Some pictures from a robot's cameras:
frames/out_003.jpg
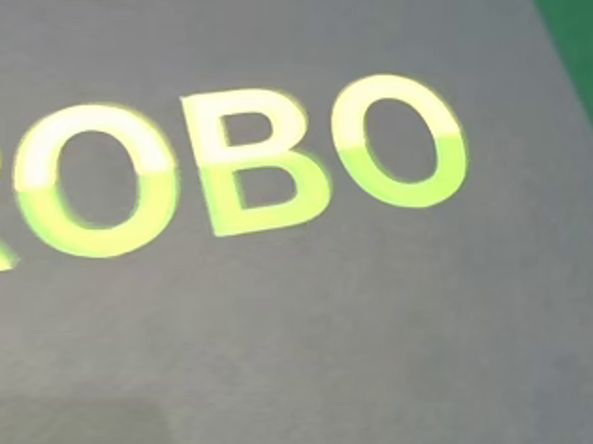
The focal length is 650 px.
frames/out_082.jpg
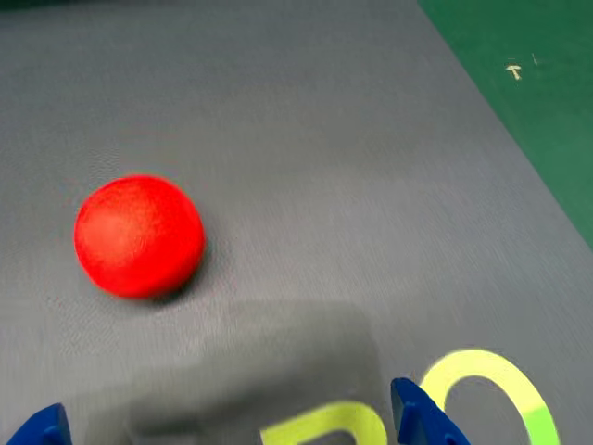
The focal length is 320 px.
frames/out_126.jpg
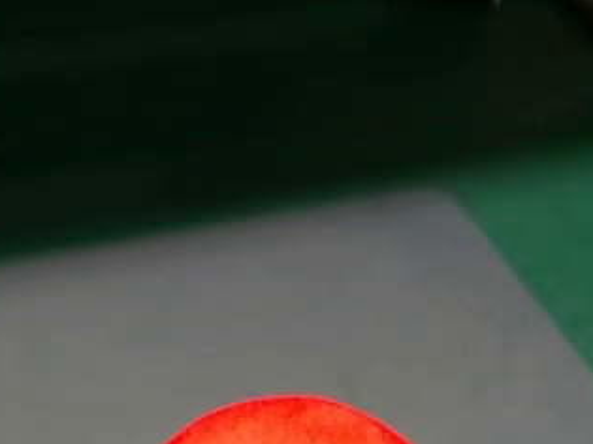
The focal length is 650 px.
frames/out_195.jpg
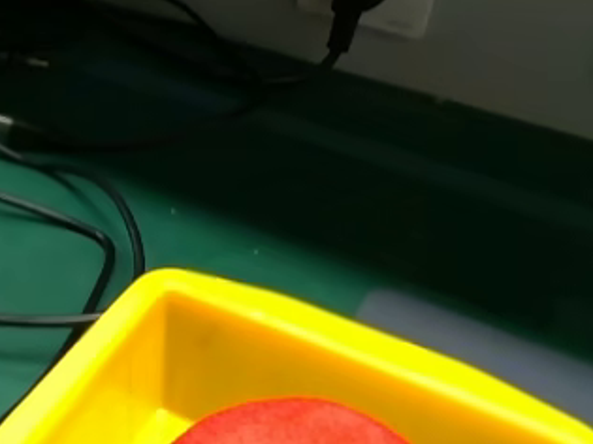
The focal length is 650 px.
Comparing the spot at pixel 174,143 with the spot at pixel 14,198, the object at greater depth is the spot at pixel 174,143.
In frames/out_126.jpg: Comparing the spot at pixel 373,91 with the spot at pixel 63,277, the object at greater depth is the spot at pixel 373,91.
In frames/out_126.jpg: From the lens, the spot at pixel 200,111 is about 277 millimetres away.
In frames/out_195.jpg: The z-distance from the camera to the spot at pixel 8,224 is 334 millimetres.
